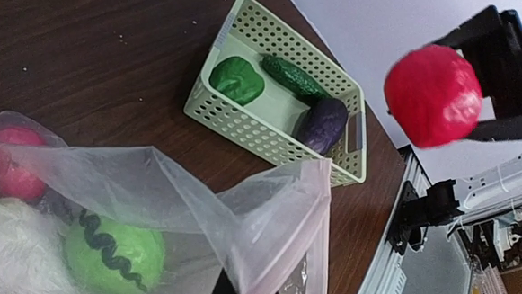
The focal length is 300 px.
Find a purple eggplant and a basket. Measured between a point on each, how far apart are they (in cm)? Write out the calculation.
Purple eggplant: at (322, 126), depth ~ 46.8 cm
Basket: at (261, 126), depth ~ 37.5 cm
Offset in the image plane ~ 10.4 cm
Depth offset = 46.8 - 37.5 = 9.3 cm
Straight-line distance = sqrt(offset in the image plane**2 + depth offset**2) = sqrt(10.4**2 + 9.3**2) = 14.0 cm
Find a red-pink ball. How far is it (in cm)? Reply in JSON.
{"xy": [12, 180], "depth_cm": 20.2}
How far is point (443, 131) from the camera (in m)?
0.17
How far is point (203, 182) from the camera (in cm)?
37.4
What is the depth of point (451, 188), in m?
0.49
